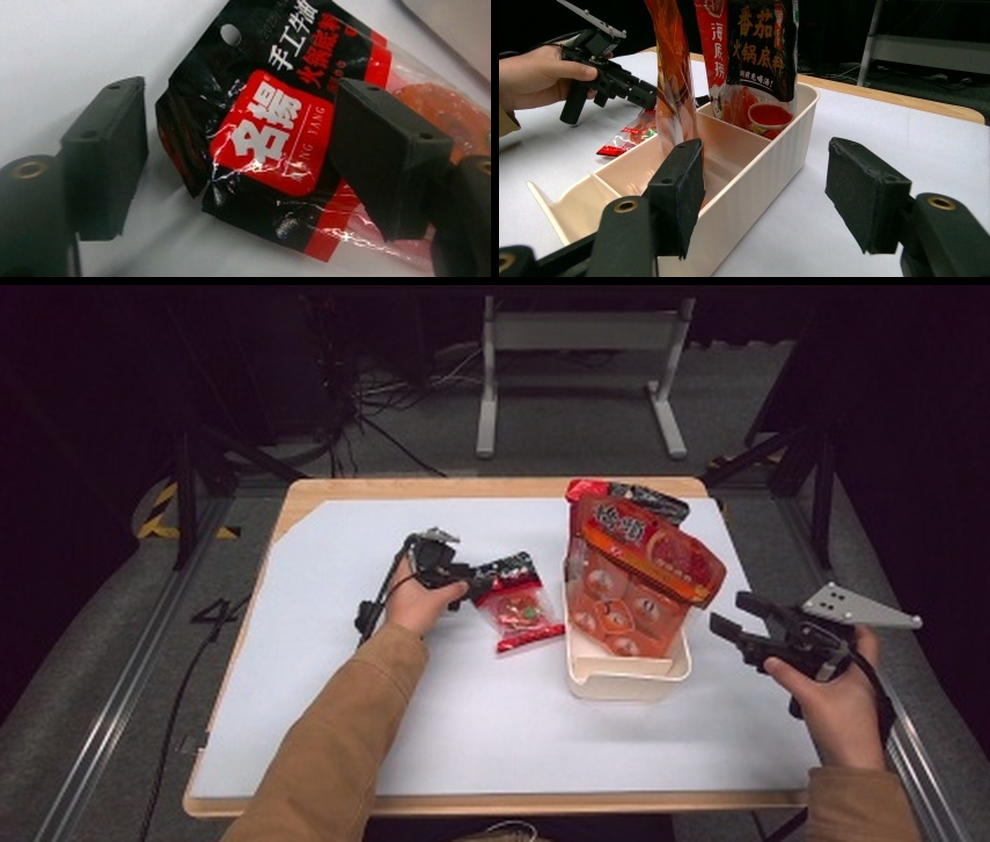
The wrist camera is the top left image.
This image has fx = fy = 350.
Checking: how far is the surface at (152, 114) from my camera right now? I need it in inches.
4.5 inches
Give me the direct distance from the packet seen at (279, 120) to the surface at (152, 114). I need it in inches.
1.6 inches
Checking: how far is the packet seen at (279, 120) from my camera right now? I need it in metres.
0.115 metres
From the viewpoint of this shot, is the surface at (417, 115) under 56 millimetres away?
no
